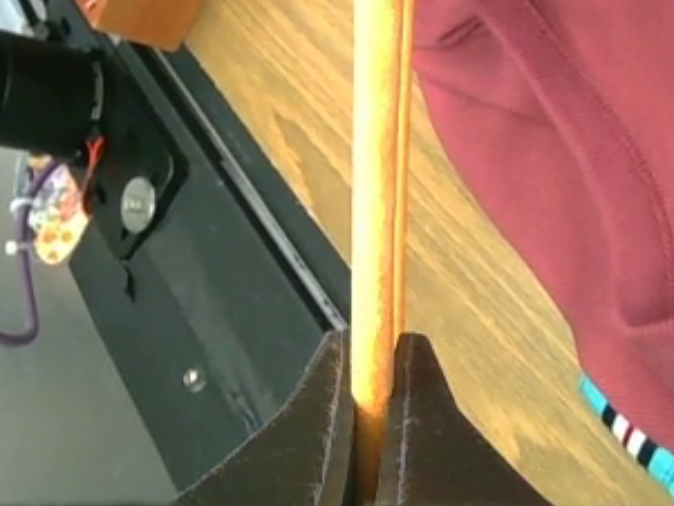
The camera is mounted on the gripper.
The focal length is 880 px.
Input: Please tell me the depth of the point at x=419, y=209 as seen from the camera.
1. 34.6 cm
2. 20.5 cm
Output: 1
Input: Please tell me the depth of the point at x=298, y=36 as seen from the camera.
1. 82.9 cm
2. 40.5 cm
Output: 2
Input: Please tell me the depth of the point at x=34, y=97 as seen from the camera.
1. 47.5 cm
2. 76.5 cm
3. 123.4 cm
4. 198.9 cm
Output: 1
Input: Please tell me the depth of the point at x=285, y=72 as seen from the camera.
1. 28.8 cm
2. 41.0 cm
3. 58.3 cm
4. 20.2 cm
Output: 2
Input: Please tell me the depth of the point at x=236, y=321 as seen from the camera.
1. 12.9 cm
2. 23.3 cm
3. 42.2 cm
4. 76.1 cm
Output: 3
